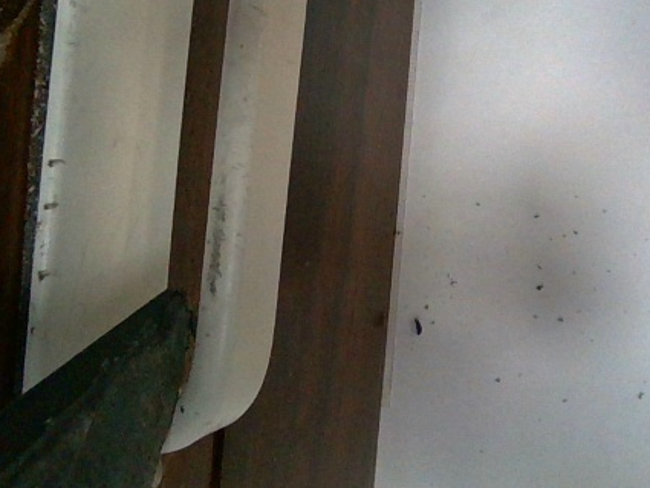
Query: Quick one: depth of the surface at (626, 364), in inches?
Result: It's roughly 8.2 in from the lens.
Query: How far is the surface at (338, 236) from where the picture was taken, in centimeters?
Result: Looks like 20.2 cm.
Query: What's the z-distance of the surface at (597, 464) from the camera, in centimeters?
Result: That's 21.4 cm.
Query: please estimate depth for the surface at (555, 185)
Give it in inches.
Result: It's roughly 8.6 in from the lens.
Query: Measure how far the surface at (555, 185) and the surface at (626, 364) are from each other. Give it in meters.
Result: Around 0.068 m.
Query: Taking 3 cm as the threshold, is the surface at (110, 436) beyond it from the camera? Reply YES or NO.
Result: YES.
